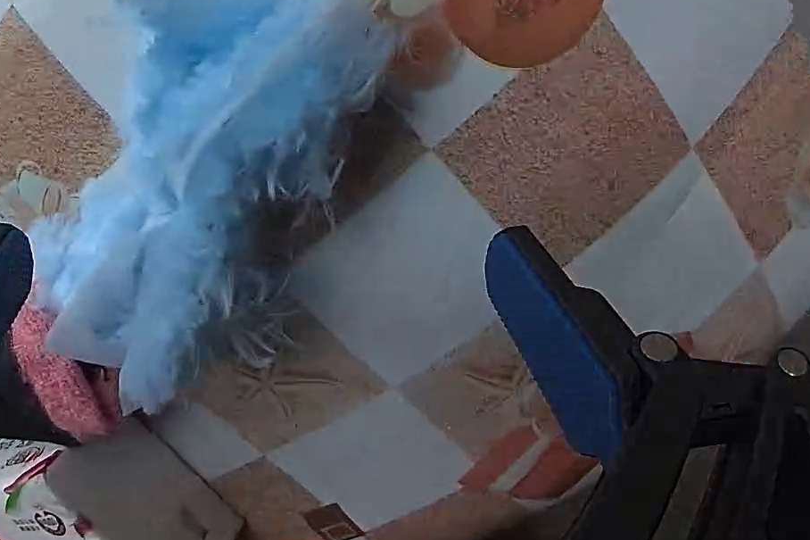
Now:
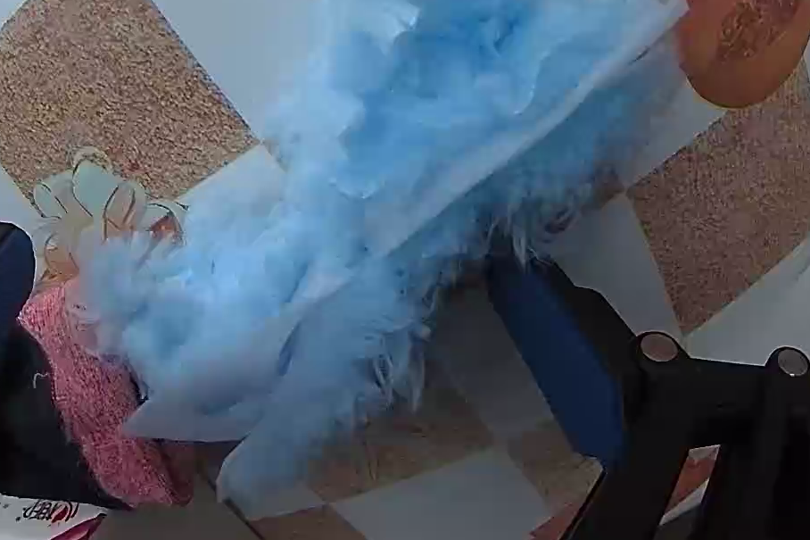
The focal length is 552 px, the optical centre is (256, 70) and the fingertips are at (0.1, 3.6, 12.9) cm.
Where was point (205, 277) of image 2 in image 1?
[92, 235]
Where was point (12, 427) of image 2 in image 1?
out of view
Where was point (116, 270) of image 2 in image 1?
[41, 241]
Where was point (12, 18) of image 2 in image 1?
out of view
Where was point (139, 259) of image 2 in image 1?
[55, 231]
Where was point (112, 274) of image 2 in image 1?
[40, 245]
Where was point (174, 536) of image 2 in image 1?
[123, 474]
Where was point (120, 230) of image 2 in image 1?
[49, 216]
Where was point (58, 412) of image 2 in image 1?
[15, 358]
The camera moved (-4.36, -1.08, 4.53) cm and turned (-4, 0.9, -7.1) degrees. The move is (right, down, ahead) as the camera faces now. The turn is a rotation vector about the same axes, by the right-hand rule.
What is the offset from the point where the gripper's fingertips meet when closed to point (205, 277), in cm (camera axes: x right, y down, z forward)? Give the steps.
Same point in image 1: (92, 235)
Lens distortion: too large to triangulate
Depth ≈ 10.1 cm
Right of the camera ≈ -1.0 cm
Down from the camera ≈ 4.0 cm
From the fingertips = (right, down, depth) − fingertips = (-1.0, 4.0, 10.1) − (0.1, 3.6, 12.9) = (-1.1, 0.4, -2.8) cm
Would the fingertips close on that exact spot? maybe
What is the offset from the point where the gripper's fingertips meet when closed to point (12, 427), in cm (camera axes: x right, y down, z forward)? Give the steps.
Same point in image 1: out of view, so can't triangulate
Depth ≈ 11.1 cm
Right of the camera ≈ -6.3 cm
Down from the camera ≈ 9.3 cm
From the fingertips = (right, down, depth) − fingertips = (-6.3, 9.3, 11.1) − (0.1, 3.6, 12.9) = (-6.4, 5.7, -1.8) cm
Would the fingertips close on that exact spot? no
